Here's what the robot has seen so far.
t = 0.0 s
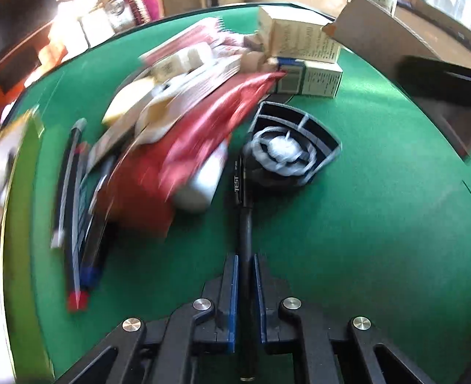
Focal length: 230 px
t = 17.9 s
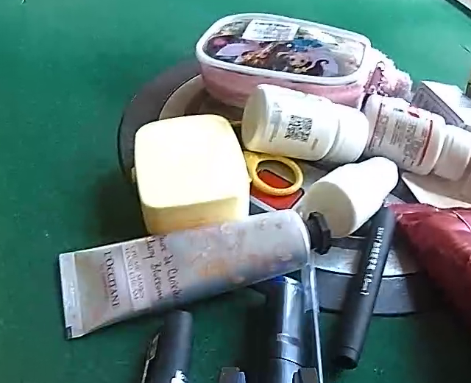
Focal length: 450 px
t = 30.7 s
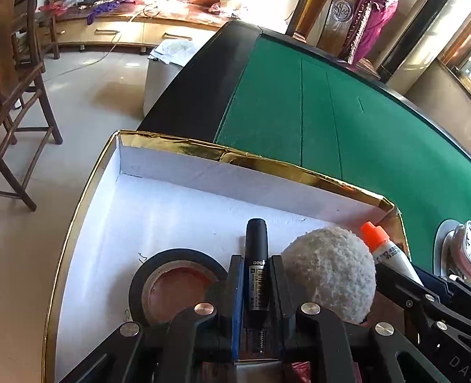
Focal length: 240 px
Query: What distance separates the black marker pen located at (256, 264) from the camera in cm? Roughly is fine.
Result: The camera is 11 cm from the black marker pen located at (256, 264).
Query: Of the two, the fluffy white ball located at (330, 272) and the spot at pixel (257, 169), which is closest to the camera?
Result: Looks like the fluffy white ball located at (330, 272).
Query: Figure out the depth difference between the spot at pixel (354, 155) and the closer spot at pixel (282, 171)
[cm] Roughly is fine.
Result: The spot at pixel (354, 155) is 10 cm farther back.
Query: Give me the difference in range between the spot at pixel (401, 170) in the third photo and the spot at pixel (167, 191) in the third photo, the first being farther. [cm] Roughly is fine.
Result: 12 cm behind.
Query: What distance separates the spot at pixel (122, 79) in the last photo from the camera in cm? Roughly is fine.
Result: Looks like 135 cm.
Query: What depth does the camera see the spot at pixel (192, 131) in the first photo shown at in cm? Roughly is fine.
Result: Depth: 12 cm.
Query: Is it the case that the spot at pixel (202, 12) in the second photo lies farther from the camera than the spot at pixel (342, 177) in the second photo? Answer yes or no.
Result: Yes.
